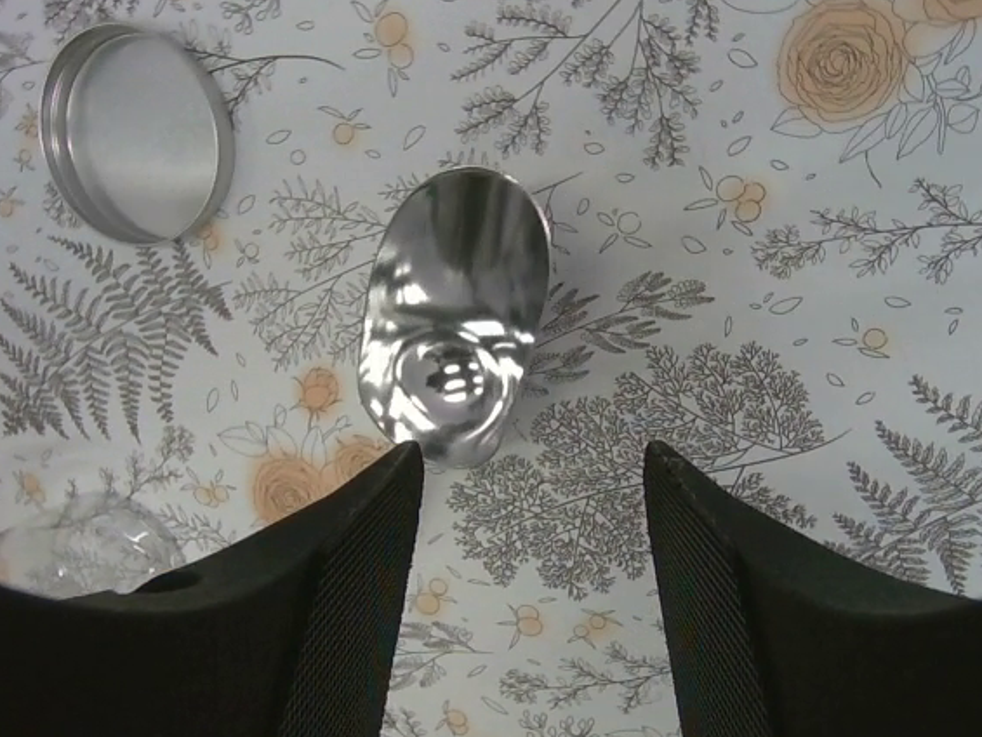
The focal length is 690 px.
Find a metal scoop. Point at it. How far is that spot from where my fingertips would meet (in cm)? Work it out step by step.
Where the fingertips would meet: pixel (531, 455), depth ≈ 14.9 cm
Metal scoop: pixel (457, 289), depth ≈ 21.2 cm
Forward = object depth - fingertip depth = 21.2 - 14.9 = 6.3 cm
Right of the fingertips ≈ -2.3 cm
Down from the fingertips ≈ -4.3 cm
Distance = √(forward² + right² + down²) = √(6.3² + (-2.3)² + (-4.3)²) = 8.0 cm
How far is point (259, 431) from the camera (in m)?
0.31
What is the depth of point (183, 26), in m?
0.27
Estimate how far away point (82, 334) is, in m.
0.32
